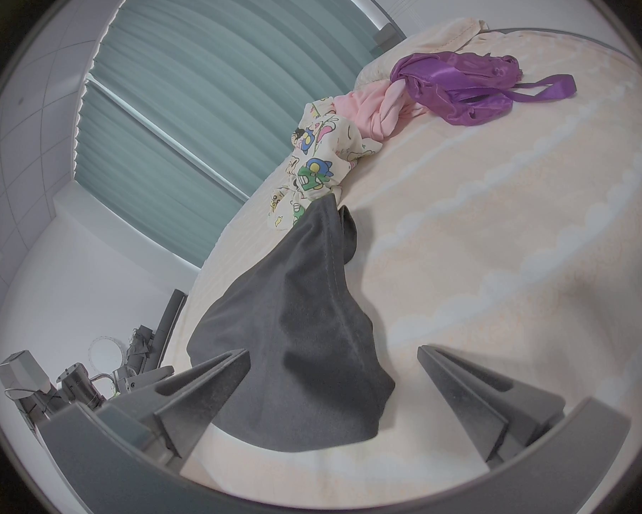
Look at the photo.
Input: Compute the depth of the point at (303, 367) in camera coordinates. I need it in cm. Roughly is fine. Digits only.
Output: 11
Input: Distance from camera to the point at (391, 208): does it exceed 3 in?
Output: Yes.
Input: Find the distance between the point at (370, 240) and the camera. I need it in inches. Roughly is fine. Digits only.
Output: 7
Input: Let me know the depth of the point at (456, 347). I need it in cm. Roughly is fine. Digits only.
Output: 8
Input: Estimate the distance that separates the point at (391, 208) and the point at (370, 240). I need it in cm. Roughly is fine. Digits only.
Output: 4
